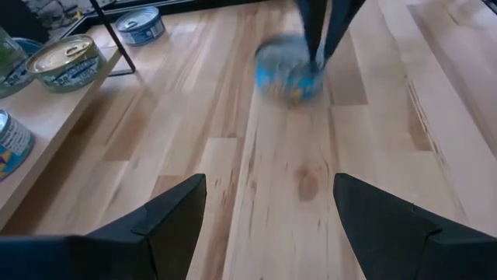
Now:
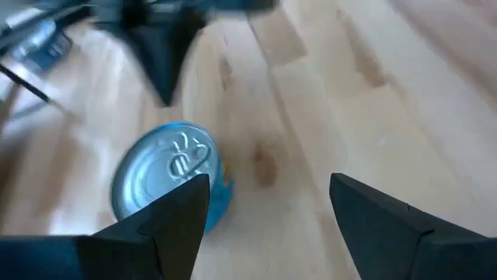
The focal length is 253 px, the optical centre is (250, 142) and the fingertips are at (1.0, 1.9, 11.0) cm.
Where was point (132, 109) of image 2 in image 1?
[206, 99]
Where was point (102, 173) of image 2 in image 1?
[167, 145]
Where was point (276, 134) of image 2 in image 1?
[323, 161]
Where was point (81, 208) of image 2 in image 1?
[145, 168]
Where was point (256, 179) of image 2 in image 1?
[297, 192]
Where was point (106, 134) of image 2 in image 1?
[178, 112]
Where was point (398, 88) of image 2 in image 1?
[441, 157]
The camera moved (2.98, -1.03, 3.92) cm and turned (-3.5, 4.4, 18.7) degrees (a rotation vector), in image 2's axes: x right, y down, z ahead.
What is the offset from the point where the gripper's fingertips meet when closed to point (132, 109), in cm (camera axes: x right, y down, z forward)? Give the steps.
Match in image 1: (206, 99)
Lens distortion: small
Corrected for the turn = (206, 99) rotated by (3.5, -4.4, -18.7) degrees = (171, 102)
Disparity in x = 171 - 132 = 39 px
Pixels from centre = 171 - 250 = -79 px
Depth = (focal length * move right - pixels from centre * move ahead) / disparity = (253 * 2.98 - (-79) * 3.92) / 39 = (753.94 - (-309.68)) / 39 = 1063.62 / 39 = 27.3 cm
Right of the camera = (x - centre x) * depth / focal length = (132 - 250) * 27.3 / 253 = -12.7 cm
Down from the camera = (y - centre y) * depth / focal length = (109 - 142) * 27.3 / 253 = -3.6 cm
From the fingertips = (right, down, depth) - fingertips = (-12.7, -3.6, 27.3) - (1.0, 1.9, 11.0) = (-13.7, -5.5, 16.3) cm
Between the fingers? no
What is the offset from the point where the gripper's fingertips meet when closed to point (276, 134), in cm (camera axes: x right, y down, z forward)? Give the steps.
Match in image 1: (323, 161)
Lens distortion: small
Corrected for the turn = (323, 161) rotated by (3.5, -4.4, -18.7) degrees = (302, 125)
Disparity in x = 302 - 276 = 26 px
Pixels from centre = 302 - 250 = 52 px
Depth = (focal length * move right - pixels from centre * move ahead) / disparity = (253 * 2.98 - 52 * 3.92) / 26 = (753.94 - 203.84) / 26 = 550.1 / 26 = 21.2 cm
Right of the camera = (x - centre x) * depth / focal length = (276 - 250) * 21.2 / 253 = 2.2 cm
Down from the camera = (y - centre y) * depth / focal length = (134 - 142) * 21.2 / 253 = -0.7 cm
From the fingertips = (right, down, depth) - fingertips = (2.2, -0.7, 21.2) - (1.0, 1.9, 11.0) = (1.2, -2.6, 10.2) cm
Between the fingers? no
